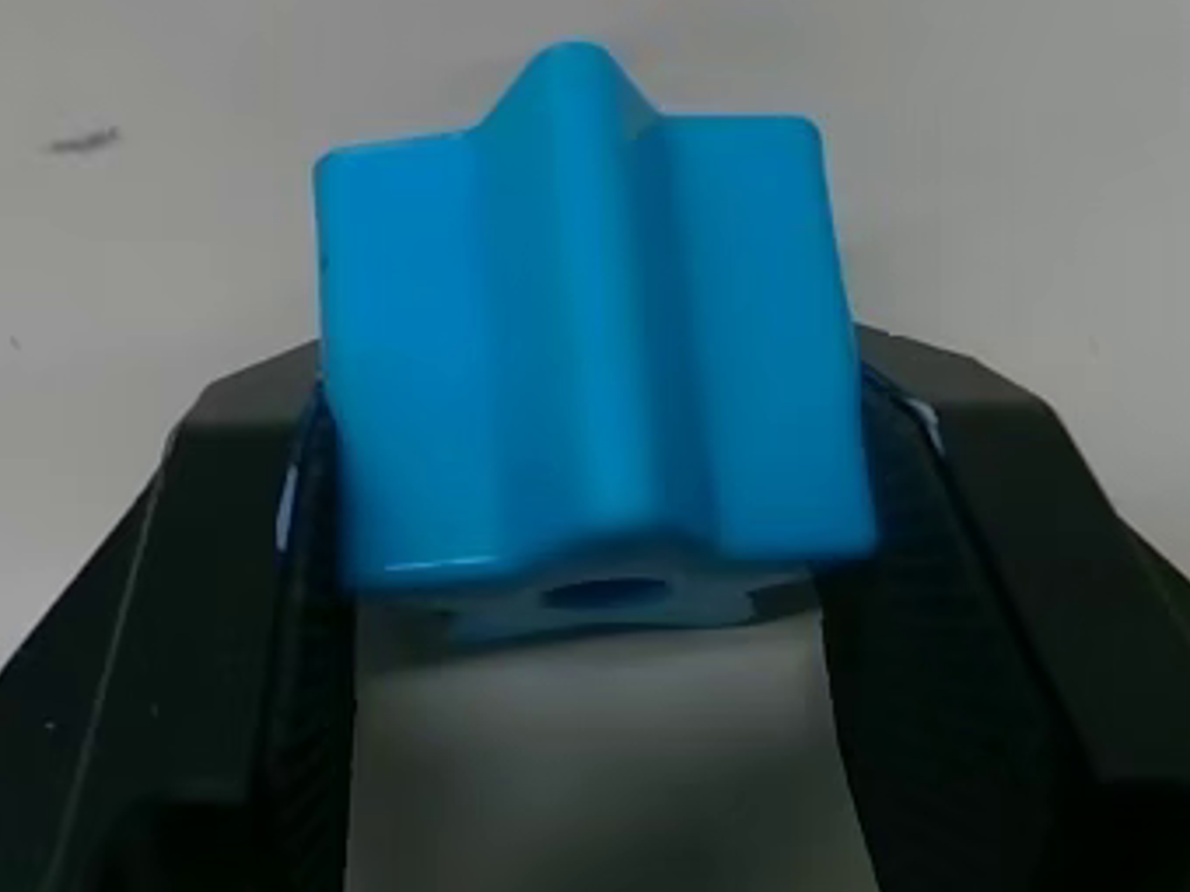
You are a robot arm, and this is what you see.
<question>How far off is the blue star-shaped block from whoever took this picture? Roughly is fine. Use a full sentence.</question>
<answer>The distance between the lens and the blue star-shaped block is 3 in.</answer>
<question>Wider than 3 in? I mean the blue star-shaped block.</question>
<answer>no</answer>
